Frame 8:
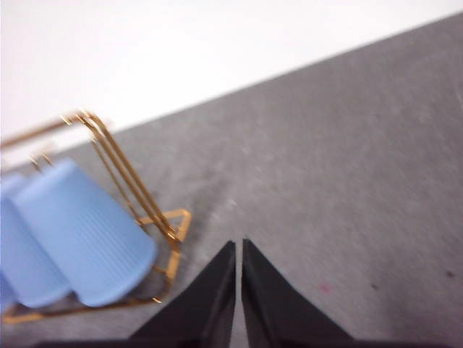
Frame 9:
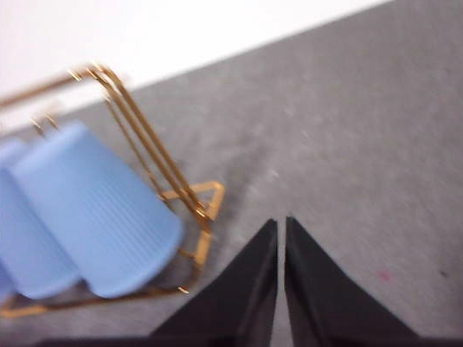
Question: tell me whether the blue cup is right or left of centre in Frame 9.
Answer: left

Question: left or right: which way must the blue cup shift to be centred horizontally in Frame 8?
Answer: right

